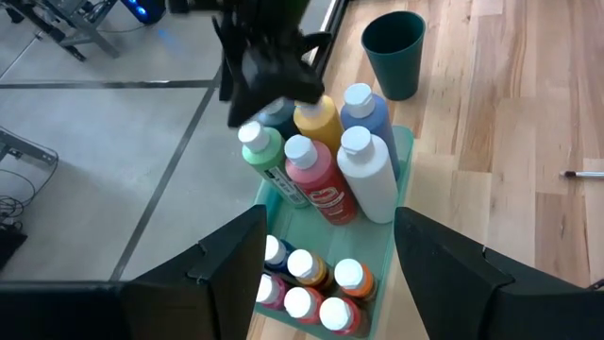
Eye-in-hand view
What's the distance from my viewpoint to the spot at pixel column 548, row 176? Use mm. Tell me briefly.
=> Approximately 349 mm.
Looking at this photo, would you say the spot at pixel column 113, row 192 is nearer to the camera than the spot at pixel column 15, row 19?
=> yes
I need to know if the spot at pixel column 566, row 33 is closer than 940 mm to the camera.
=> yes
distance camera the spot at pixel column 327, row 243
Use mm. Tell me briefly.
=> Roughly 405 mm from the viewpoint.
